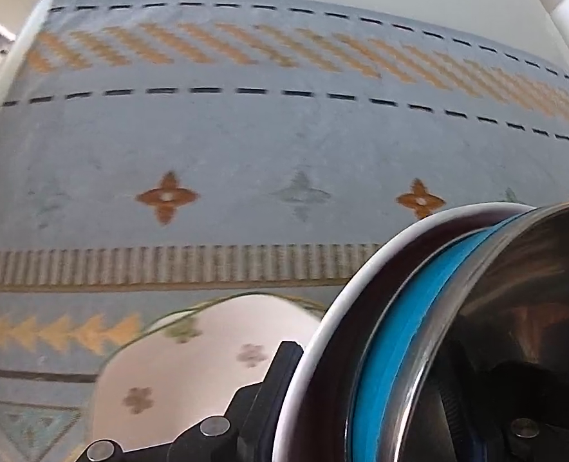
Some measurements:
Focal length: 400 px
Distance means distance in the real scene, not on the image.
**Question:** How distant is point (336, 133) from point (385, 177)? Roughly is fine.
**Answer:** 0.06 metres.

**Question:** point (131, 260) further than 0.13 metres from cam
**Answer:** Yes.

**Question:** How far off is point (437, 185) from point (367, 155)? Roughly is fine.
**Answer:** 0.07 metres.

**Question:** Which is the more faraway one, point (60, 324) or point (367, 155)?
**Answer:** Point (367, 155).

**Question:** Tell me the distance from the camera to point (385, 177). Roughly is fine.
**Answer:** 0.31 metres.

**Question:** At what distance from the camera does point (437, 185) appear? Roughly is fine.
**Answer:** 0.31 metres.

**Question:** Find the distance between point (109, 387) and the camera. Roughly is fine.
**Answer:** 0.18 metres.

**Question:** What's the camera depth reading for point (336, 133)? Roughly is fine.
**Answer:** 0.32 metres.

